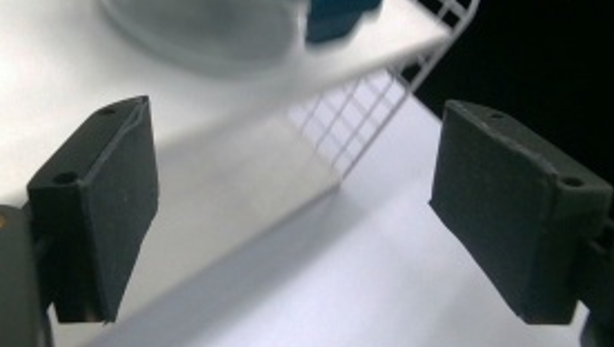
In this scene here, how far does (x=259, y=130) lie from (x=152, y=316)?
0.714 ft

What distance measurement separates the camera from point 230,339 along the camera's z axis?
36.5 centimetres

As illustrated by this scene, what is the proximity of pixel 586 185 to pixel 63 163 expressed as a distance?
3.27 inches

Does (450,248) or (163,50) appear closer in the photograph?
(163,50)

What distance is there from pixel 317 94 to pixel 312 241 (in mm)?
225

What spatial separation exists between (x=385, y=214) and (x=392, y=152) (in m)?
0.10

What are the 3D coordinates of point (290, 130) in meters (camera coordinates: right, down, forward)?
(-0.019, -0.047, 0.514)

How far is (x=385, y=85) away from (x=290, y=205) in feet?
0.97

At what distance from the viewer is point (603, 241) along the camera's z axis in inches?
3.15

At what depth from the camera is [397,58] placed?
0.31m

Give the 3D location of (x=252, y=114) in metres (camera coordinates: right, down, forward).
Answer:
(-0.026, -0.028, 0.226)

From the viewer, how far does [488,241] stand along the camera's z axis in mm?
95

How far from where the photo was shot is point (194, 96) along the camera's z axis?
0.697 ft

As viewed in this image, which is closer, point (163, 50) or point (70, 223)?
point (70, 223)

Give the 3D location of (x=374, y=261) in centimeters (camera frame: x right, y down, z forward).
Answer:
(6.3, 8.3, 47.3)

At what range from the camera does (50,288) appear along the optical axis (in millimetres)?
74

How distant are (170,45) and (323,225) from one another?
0.966ft

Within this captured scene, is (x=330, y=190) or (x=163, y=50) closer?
(x=163, y=50)

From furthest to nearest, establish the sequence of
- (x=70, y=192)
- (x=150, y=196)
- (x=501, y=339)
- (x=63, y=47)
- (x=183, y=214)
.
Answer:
1. (x=501, y=339)
2. (x=183, y=214)
3. (x=63, y=47)
4. (x=150, y=196)
5. (x=70, y=192)

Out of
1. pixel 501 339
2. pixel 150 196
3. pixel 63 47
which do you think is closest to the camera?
pixel 150 196

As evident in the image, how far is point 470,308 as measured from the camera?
1.608 feet

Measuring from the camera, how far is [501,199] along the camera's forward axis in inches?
3.55

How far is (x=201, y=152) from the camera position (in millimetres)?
442
